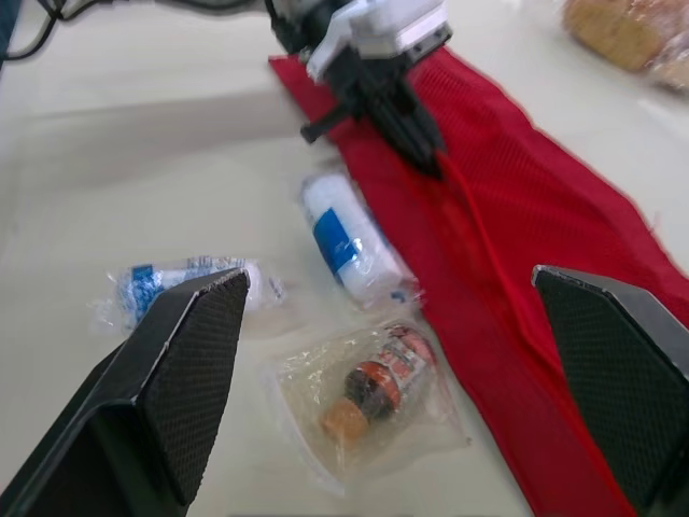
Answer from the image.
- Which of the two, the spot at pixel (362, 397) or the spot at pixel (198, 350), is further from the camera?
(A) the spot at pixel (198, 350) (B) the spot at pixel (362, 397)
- (B)
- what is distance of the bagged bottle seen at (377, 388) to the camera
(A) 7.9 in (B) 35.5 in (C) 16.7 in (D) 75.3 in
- (A)
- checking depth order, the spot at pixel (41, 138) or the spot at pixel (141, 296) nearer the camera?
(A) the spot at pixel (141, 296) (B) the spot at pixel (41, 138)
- (A)
